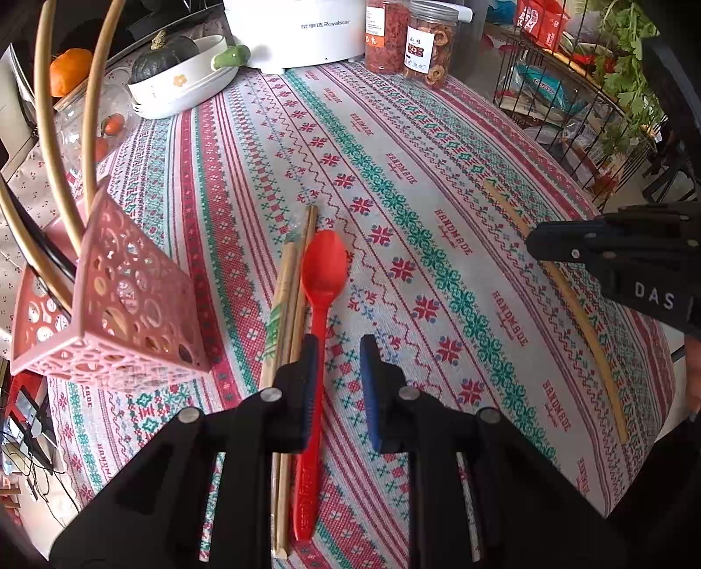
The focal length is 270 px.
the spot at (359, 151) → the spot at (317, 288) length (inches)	5.2
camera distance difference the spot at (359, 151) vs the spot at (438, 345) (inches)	2.9
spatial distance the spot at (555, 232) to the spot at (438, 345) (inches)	3.7
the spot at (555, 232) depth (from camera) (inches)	4.5
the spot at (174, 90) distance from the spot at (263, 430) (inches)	14.2
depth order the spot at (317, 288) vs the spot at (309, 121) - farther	spot at (309, 121)
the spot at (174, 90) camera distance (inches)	8.8
